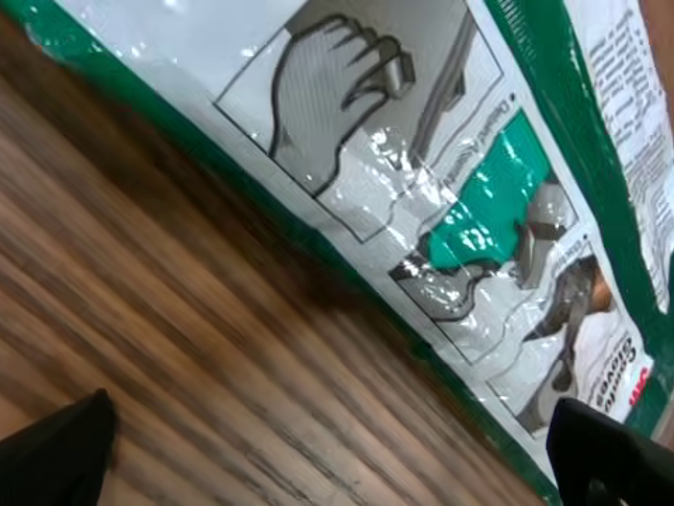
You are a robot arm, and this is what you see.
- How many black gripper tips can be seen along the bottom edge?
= Two
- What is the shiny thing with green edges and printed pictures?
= A plastic packet
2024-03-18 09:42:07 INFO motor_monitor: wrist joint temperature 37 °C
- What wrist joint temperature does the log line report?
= 37 °C
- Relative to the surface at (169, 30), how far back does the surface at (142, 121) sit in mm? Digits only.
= 31
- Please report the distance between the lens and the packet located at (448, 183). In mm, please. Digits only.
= 99
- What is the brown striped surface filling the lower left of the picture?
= It is a wood-grain surface, like a tabletop.
